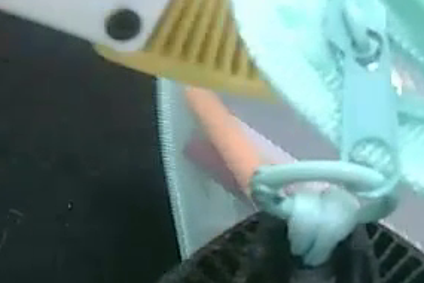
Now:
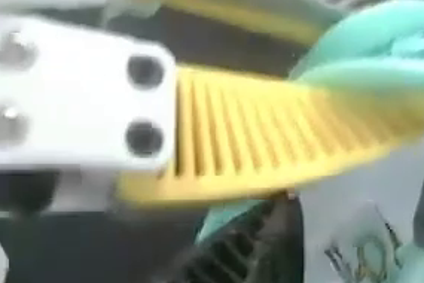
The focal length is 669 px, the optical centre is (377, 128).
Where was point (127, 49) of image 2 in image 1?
moved
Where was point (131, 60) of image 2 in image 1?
moved
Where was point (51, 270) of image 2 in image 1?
out of view
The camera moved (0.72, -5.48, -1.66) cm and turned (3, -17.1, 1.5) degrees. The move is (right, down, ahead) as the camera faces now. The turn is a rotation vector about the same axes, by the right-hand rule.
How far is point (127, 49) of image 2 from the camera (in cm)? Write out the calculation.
Match in image 1: it moved, so can't triangulate
Depth ≈ 10.9 cm
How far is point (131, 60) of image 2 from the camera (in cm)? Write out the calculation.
Match in image 1: it moved, so can't triangulate
Depth ≈ 11.0 cm
